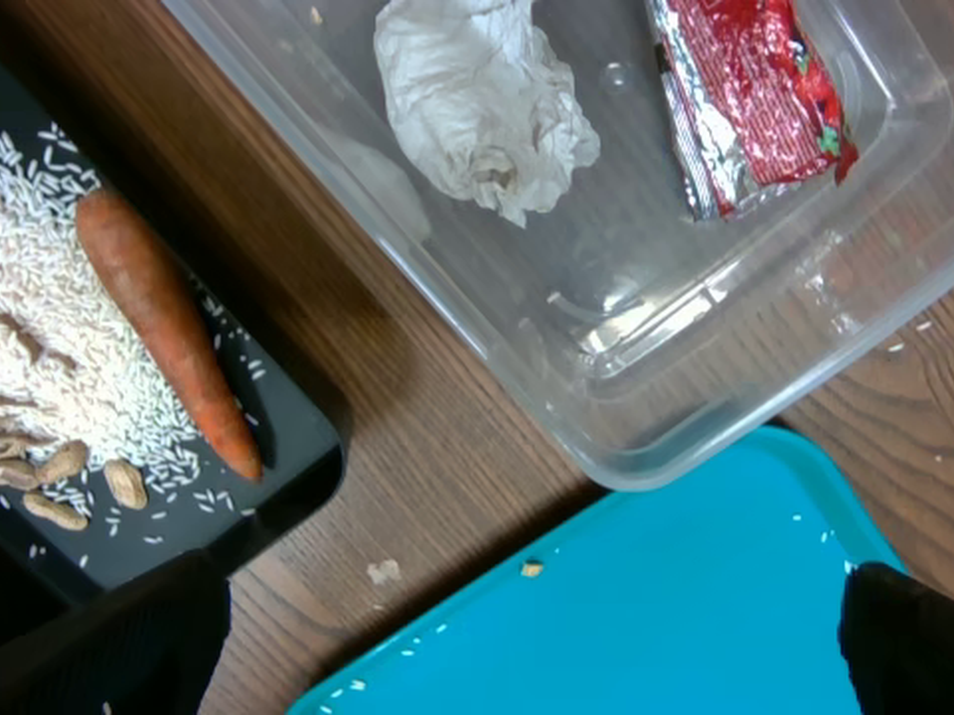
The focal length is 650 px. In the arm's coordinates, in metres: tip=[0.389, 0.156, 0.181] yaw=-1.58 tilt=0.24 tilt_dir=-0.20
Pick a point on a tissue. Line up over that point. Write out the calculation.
Tissue: pixel (485, 100)
Spot straight below the gripper: (520, 405)
Error right in the picture ≈ -0.012 m
Error up in the picture ≈ 0.090 m
Picture right, in the arm's axes = (cos(yaw), sin(yaw)) = (cos(-1.58), sin(-1.58)) = (-0.009, -1.000)
Picture up, in the arm's axes = (-sin(yaw), cos(yaw)) = (1.000, -0.009)
Move = error right × picture right + error up × picture up = -0.012 × (-0.009, -1.000) + 0.090 × (1.000, -0.009) = (0.090, 0.011) m
New position = tip + move = (0.389, 0.156) + (0.090, 0.011) = (0.479, 0.167) m
Distance to move = √(0.090² + 0.011²) = 0.091 m
Lined up to begin with (within 0.02 m)? 0.091 ≥ 0.02, so no
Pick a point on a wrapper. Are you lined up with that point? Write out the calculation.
Wrapper: pixel (754, 90)
Spot straight below the gripper: (520, 405)
Error right in the picture ≈ 0.079 m
Error up in the picture ≈ 0.096 m
Picture right, in the arm's axes = (cos(yaw), sin(yaw)) = (cos(-1.58), sin(-1.58)) = (-0.009, -1.000)
Picture up, in the arm's axes = (-sin(yaw), cos(yaw)) = (1.000, -0.009)
Move = error right × picture right + error up × picture up = 0.079 × (-0.009, -1.000) + 0.096 × (1.000, -0.009) = (0.095, -0.080) m
New position = tip + move = (0.389, 0.156) + (0.095, -0.080) = (0.484, 0.076) m
Distance to move = √(0.095² + (-0.080)²) = 0.124 m
Lined up (within 0.02 m)? 0.124 ≥ 0.02, so no
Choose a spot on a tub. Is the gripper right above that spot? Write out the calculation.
Tub: pixel (853, 259)
Spot straight below the gripper: (520, 405)
Error right in the picture ≈ 0.142 m
Error up in the picture ≈ 0.037 m
Picture right, in the arm's axes = (cos(yaw), sin(yaw)) = (cos(-1.58), sin(-1.58)) = (-0.009, -1.000)
Picture up, in the arm's axes = (-sin(yaw), cos(yaw)) = (1.000, -0.009)
Move = error right × picture right + error up × picture up = 0.142 × (-0.009, -1.000) + 0.037 × (1.000, -0.009) = (0.036, -0.142) m
New position = tip + move = (0.389, 0.156) + (0.036, -0.142) = (0.425, 0.014) m
Distance to move = √(0.036² + (-0.142)²) = 0.146 m
Lined up (within 0.02 m)? 0.146 ≥ 0.02, so no
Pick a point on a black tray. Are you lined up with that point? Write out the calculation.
Black tray: pixel (199, 511)
Spot straight below the gripper: (520, 405)
Error right in the picture ≈ -0.142 m
Error up in the picture ≈ -0.079 m
Picture right, in the arm's axes = (cos(yaw), sin(yaw)) = (cos(-1.58), sin(-1.58)) = (-0.009, -1.000)
Picture up, in the arm's axes = (-sin(yaw), cos(yaw)) = (1.000, -0.009)
Move = error right × picture right + error up × picture up = -0.142 × (-0.009, -1.000) + (-0.079) × (1.000, -0.009) = (-0.078, 0.143) m
New position = tip + move = (0.389, 0.156) + (-0.078, 0.143) = (0.311, 0.299) m
Distance to move = √((-0.078)² + 0.143²) = 0.163 m
Lined up (within 0.02 m)? 0.163 ≥ 0.02, so no
